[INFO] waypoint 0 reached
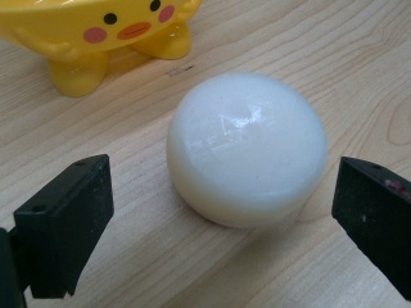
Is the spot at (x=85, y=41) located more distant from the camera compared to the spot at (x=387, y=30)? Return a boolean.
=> false
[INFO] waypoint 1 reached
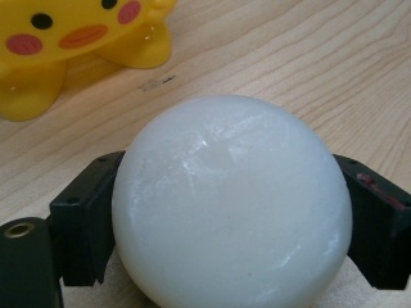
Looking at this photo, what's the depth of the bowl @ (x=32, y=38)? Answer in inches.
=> 3.2
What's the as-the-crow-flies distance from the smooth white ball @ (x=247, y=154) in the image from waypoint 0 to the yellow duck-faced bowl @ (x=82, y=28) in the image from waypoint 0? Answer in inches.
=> 3.4
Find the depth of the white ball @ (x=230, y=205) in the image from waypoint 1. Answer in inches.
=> 2.7
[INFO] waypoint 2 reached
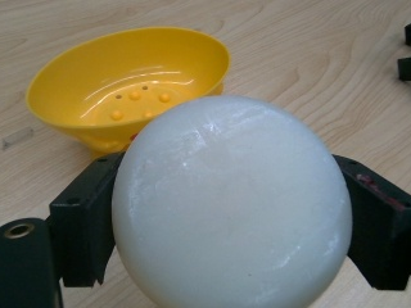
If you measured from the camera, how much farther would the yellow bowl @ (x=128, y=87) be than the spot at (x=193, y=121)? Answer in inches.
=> 4.7
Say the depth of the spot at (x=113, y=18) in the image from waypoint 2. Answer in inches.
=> 10.9
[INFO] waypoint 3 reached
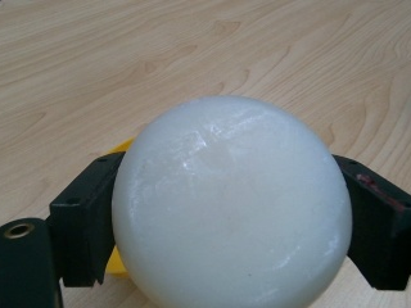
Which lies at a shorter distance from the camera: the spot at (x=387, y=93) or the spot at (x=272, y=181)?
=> spot at (x=272, y=181)
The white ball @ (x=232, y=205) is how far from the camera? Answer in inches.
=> 2.7
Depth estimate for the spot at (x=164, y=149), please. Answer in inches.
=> 2.9
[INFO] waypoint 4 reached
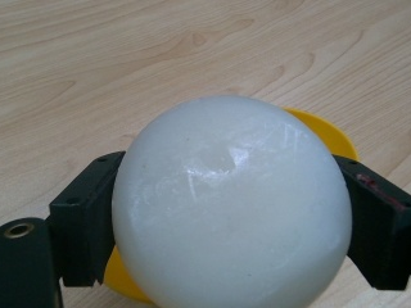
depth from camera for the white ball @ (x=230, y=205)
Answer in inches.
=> 2.7
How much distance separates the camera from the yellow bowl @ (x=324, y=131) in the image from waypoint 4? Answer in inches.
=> 5.5
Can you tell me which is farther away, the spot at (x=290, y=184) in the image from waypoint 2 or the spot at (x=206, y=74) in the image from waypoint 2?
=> spot at (x=206, y=74) in the image from waypoint 2
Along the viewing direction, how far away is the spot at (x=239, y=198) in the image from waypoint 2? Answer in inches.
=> 2.7
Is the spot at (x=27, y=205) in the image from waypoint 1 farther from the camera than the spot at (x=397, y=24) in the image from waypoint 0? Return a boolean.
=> false
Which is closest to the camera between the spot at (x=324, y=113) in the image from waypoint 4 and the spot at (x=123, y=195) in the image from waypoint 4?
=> spot at (x=123, y=195) in the image from waypoint 4
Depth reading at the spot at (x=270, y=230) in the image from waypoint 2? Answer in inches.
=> 2.6
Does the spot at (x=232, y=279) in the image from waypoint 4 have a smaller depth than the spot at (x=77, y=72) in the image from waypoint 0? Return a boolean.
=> true
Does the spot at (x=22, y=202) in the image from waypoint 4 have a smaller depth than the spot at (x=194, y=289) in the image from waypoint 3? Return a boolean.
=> false
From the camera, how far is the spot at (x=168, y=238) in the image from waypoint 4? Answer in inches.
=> 2.6
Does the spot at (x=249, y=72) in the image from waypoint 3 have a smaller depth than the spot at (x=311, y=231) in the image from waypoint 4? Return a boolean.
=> false
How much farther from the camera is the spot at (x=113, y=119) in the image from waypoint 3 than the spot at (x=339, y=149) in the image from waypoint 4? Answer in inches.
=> 4.0
